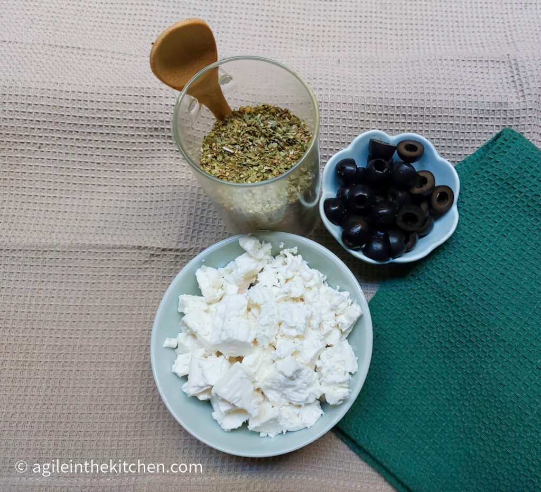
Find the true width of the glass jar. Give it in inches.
3
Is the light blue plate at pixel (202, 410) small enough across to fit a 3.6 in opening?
no
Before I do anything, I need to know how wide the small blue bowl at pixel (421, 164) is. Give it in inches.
4
